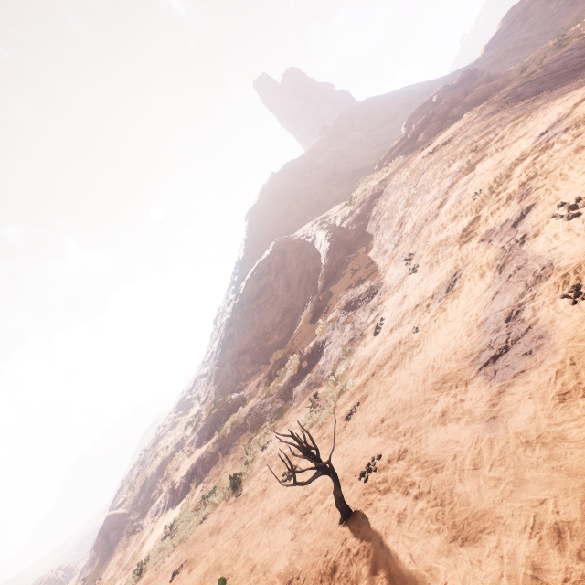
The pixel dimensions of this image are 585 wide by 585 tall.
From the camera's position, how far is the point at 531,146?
9.19m

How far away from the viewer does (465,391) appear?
530cm

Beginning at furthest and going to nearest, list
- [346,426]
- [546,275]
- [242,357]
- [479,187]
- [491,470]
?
[242,357] → [479,187] → [346,426] → [546,275] → [491,470]

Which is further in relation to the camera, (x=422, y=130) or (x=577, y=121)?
(x=422, y=130)

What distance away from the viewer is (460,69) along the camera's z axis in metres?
60.7

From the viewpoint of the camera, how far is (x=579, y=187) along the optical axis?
6375 mm

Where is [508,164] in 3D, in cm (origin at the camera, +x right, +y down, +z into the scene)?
(714, -421, 966)

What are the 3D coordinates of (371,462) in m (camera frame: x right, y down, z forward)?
(1.66, 3.57, 6.12)

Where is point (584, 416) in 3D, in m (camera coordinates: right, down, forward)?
(3.32, 1.41, 3.32)

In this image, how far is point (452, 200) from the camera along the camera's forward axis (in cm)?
1164

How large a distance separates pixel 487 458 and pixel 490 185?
9282mm

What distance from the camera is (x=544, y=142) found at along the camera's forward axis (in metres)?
8.77

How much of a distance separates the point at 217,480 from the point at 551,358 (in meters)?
17.7

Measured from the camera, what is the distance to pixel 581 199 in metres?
6.09

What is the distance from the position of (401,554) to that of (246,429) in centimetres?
1515

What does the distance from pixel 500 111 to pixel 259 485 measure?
63.7ft

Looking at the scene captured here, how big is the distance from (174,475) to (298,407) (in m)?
15.8

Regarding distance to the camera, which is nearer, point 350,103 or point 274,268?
point 274,268

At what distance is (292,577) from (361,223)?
1783cm

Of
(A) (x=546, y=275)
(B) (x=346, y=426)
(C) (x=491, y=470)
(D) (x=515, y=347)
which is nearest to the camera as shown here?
(C) (x=491, y=470)

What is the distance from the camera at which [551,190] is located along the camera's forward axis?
23.4 ft

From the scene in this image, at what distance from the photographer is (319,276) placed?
21.1 metres

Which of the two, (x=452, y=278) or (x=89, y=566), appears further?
(x=89, y=566)
